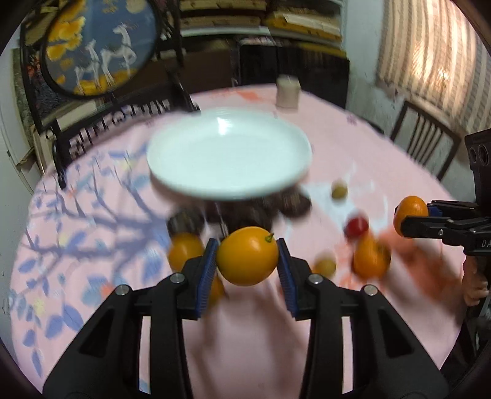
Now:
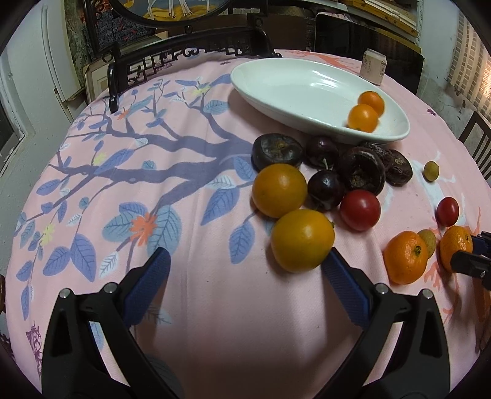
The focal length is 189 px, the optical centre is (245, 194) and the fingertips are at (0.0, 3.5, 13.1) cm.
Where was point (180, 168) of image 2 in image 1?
[122, 246]
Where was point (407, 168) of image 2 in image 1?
[301, 205]
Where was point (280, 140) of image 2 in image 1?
[184, 216]
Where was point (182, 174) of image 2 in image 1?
[123, 251]
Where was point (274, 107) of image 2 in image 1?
[180, 184]
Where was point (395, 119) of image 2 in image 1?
[296, 154]
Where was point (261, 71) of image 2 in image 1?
[175, 137]
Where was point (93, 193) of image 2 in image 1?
[65, 269]
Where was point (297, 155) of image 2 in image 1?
[197, 225]
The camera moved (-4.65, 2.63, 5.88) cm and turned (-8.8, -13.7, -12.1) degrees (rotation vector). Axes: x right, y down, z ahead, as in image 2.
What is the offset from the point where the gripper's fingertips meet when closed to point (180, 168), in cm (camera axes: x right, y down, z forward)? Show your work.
In image 1: (122, 246)
Lens distortion: too large to triangulate
Depth ~ 15.8 cm
Right of the camera ~ -5.7 cm
Down from the camera ~ -2.4 cm
Offset = (right, down, depth) - fingertips = (-5.7, -2.4, 15.8) - (0.0, 3.5, 13.1) = (-5.7, -5.9, 2.7) cm
Between the fingers? no
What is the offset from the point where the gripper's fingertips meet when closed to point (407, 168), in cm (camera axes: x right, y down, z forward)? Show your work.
In image 1: (301, 205)
Lens distortion: too large to triangulate
Depth ~ 13.7 cm
Right of the camera ~ 16.3 cm
Down from the camera ~ -2.7 cm
Offset = (right, down, depth) - fingertips = (16.3, -2.7, 13.7) - (0.0, 3.5, 13.1) = (16.3, -6.2, 0.6) cm
Between the fingers? no
